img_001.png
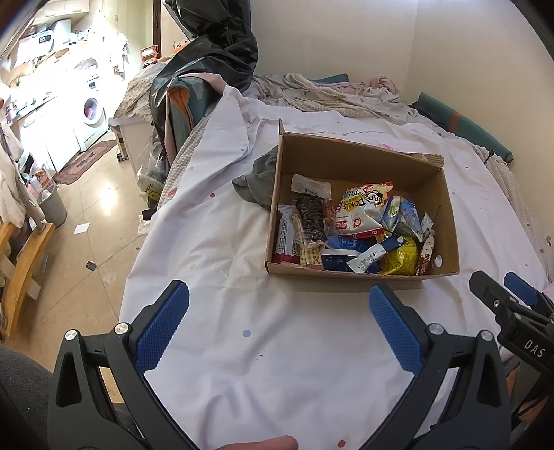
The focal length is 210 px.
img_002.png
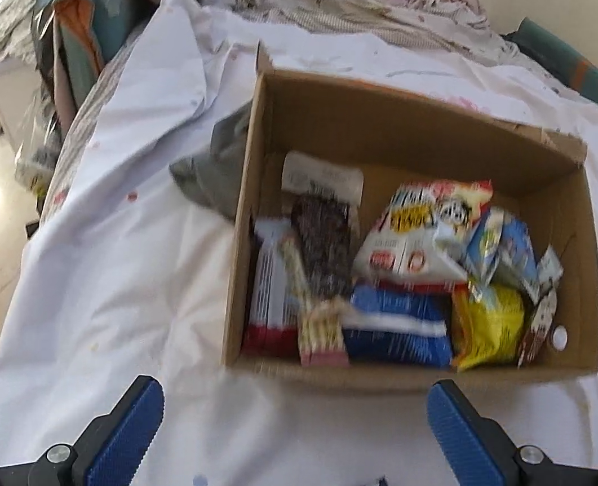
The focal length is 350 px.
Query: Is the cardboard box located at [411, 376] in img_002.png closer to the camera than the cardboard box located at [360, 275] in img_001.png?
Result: yes
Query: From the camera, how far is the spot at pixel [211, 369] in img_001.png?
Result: 7.8 in
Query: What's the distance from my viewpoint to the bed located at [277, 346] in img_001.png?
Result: 9.0 in
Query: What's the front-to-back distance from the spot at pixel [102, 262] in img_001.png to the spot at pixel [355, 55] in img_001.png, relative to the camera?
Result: 19.0 in
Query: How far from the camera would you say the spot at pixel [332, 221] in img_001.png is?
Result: 12.1 in
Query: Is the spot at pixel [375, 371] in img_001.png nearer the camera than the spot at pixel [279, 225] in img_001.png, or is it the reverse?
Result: the spot at pixel [375, 371] in img_001.png
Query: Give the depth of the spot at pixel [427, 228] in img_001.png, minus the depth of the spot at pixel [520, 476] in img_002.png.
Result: 8.6 in
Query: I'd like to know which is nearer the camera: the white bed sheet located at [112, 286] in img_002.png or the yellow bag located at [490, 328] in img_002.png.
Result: the yellow bag
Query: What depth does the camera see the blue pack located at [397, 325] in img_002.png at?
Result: 9.0 in
